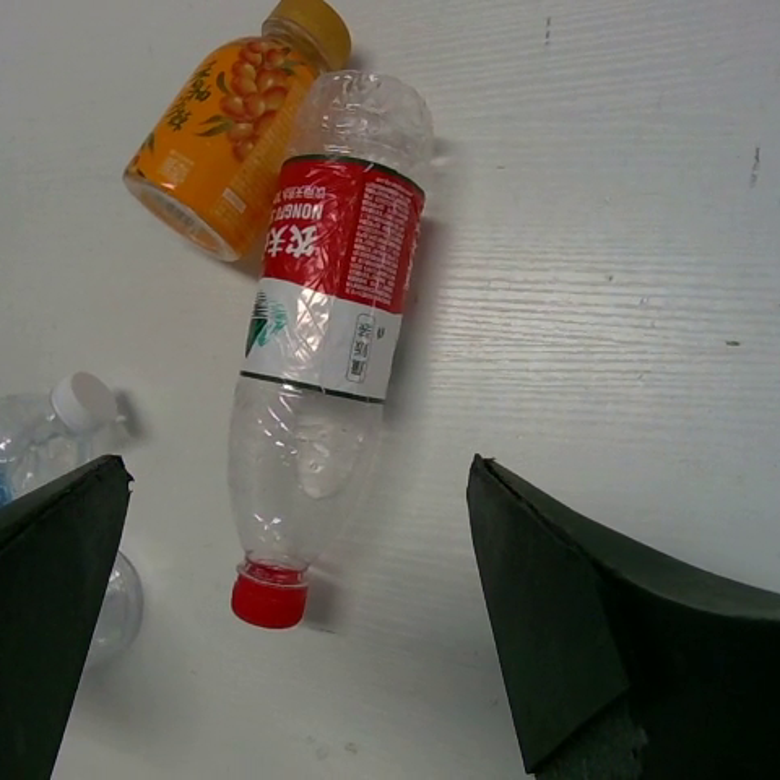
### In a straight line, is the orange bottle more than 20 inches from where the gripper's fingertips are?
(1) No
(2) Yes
1

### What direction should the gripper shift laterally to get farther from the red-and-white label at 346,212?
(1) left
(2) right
1

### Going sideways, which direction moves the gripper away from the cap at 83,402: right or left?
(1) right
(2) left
1

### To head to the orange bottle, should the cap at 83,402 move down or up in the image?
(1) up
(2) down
1

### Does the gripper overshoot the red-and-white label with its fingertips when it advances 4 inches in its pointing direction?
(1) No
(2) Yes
1

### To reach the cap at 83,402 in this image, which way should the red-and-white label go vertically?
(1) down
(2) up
1

